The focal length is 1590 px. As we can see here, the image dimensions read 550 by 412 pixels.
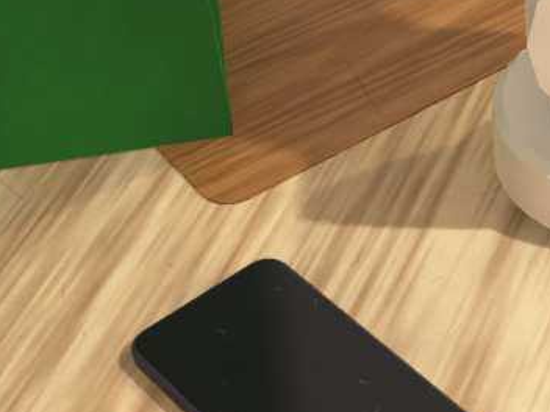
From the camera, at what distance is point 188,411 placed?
58.5 cm

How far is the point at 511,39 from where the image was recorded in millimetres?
734

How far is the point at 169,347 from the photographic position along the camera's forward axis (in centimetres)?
60.7

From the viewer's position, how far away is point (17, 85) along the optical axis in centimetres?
68.0

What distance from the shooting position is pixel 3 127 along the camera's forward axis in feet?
2.277

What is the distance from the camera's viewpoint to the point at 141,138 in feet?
2.310

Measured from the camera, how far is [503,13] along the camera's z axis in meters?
0.749
